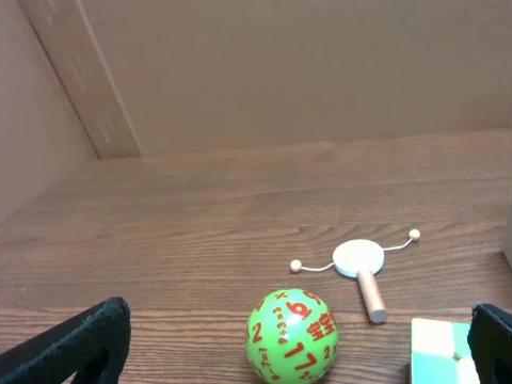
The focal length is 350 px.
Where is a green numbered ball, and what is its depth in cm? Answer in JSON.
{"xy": [291, 332], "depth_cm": 21.7}
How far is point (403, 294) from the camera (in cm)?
30.6
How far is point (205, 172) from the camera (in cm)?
57.5
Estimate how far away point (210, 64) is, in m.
0.56
